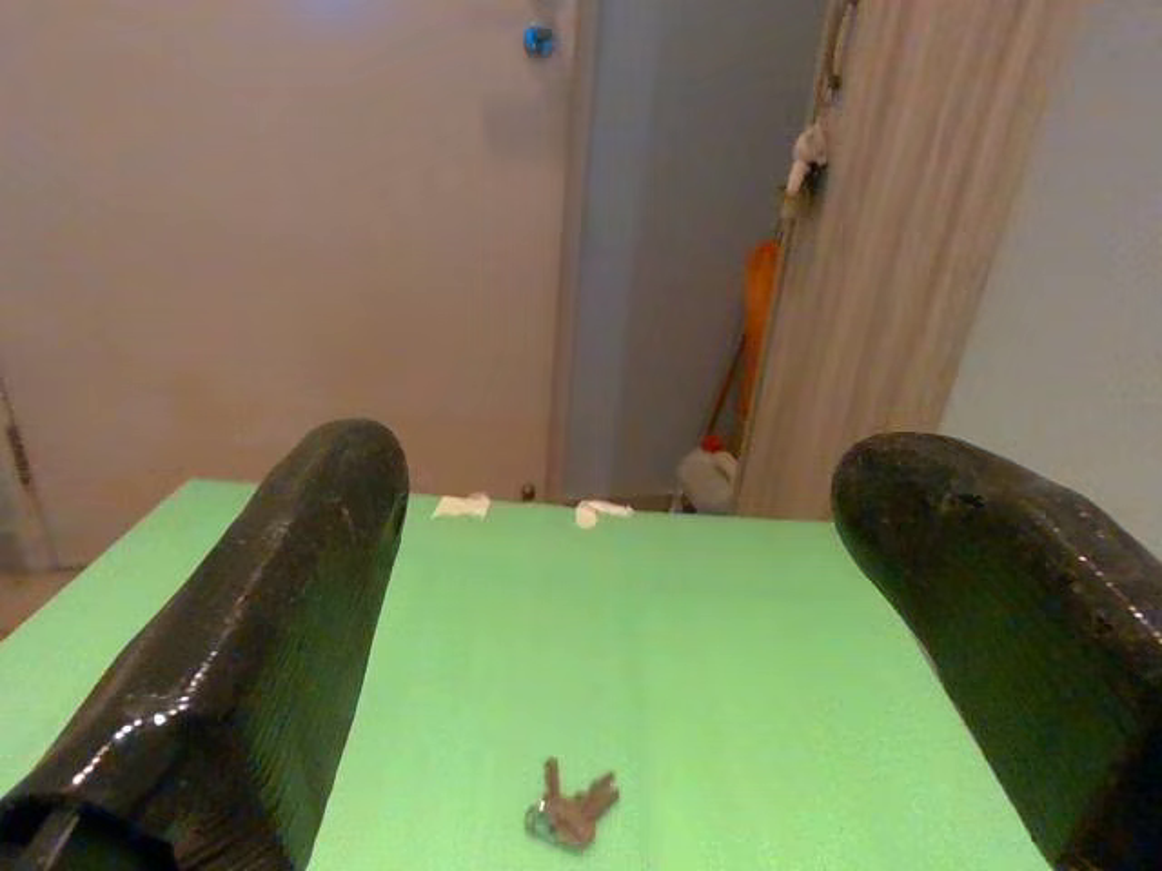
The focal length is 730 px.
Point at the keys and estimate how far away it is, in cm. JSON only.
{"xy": [572, 810], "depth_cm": 34.2}
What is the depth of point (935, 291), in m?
0.644
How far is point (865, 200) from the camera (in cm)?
75.5
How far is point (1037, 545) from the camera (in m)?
0.069
